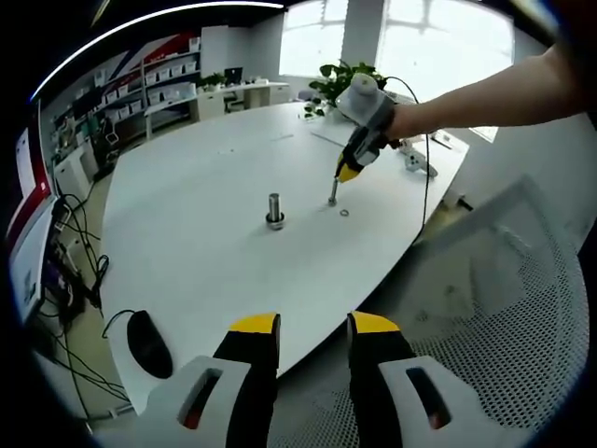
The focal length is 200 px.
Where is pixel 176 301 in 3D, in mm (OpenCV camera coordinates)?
(-208, 116, 241)

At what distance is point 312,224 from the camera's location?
0.38 metres

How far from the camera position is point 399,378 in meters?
0.05

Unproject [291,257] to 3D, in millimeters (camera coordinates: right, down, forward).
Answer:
(-31, 49, 324)

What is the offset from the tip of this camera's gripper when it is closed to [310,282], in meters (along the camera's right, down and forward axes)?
(0.002, 0.033, 0.170)

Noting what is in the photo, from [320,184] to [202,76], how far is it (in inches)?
228.80

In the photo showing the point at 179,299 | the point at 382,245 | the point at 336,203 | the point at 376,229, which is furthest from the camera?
the point at 336,203

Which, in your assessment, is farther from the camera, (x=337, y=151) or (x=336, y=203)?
(x=337, y=151)

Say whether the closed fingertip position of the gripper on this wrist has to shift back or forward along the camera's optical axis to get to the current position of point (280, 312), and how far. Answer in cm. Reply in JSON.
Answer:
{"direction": "forward", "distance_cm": 13.2}

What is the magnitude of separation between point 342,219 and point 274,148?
1.247 feet

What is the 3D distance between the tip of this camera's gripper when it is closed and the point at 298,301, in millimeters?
158

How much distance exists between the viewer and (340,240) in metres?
0.36

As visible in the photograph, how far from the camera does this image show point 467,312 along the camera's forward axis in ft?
0.60

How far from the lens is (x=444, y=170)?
68.3 centimetres

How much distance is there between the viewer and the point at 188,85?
7.274 feet

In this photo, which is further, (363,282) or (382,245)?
(382,245)

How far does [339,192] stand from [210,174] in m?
0.35

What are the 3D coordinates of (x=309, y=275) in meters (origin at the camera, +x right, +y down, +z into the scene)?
(-0.002, 0.075, 0.302)

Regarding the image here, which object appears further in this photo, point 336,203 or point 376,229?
point 336,203

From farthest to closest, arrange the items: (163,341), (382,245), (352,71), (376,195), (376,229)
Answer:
(352,71)
(376,195)
(376,229)
(382,245)
(163,341)

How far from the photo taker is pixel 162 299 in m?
0.24

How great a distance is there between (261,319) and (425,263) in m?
0.33

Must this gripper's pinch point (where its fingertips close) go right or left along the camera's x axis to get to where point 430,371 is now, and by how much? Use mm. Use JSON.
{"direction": "right", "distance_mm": 46}

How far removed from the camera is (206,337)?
0.21m

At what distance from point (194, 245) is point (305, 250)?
207 millimetres

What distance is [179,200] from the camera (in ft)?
1.33

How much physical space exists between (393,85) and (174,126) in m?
4.65
